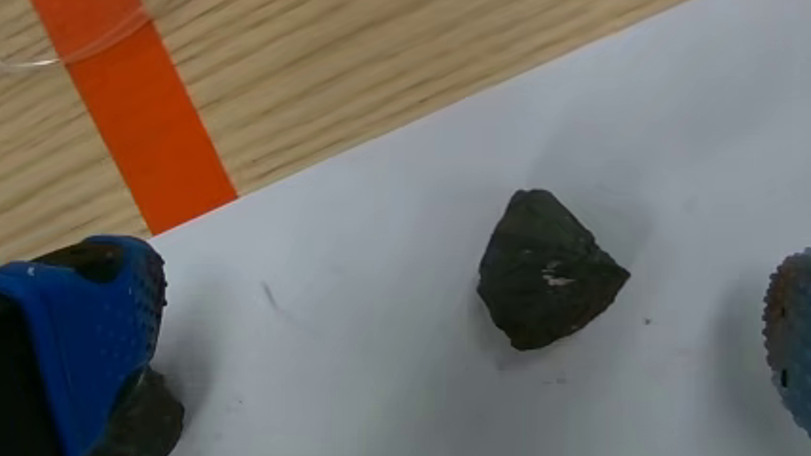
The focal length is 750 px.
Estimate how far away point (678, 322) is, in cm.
14.0
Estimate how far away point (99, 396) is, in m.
0.099
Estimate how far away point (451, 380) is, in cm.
14.9
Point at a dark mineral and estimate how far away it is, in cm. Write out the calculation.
Location: (549, 282)
Opposite edges: (492, 316), (585, 228)
Size in pixels = sqrt((585 - 492)**2 + (316 - 228)**2) = 128 px
Real size ~ 2.1 cm
Depth = focal length * real size / size in pixels = 750 * 2.1 / 128 = 12.3 cm
